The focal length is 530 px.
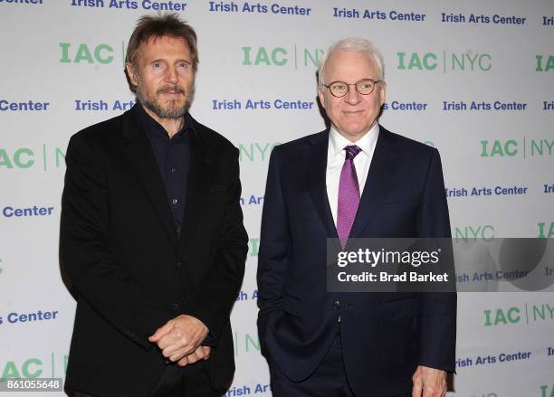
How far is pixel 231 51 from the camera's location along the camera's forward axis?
304 centimetres

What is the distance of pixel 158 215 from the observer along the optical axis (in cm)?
211

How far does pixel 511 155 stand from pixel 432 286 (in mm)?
1855

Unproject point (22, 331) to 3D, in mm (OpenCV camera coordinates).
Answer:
(-1333, 696, 2777)

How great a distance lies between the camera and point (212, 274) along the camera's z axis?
87.4 inches

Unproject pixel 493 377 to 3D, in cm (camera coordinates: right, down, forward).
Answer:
(149, 123, 365)

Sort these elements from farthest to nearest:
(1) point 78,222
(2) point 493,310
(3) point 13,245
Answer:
(2) point 493,310 → (3) point 13,245 → (1) point 78,222

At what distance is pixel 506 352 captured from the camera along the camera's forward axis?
367 centimetres

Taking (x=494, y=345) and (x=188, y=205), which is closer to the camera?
(x=188, y=205)

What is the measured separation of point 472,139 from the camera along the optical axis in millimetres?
3498

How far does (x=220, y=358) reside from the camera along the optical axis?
225 centimetres

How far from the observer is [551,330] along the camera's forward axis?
12.3 feet

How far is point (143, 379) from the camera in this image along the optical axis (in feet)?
6.79

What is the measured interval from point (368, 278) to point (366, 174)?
0.43 m

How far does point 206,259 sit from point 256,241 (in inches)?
36.9

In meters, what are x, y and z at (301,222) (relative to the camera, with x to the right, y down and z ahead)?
(0.10, 0.10, 2.17)

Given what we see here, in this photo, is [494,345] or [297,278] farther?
[494,345]

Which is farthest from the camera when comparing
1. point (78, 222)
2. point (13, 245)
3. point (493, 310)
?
point (493, 310)

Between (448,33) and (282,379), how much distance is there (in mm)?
2445

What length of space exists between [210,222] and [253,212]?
0.91 meters

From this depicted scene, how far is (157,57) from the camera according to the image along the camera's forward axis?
2.26 meters

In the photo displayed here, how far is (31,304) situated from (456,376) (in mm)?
2687
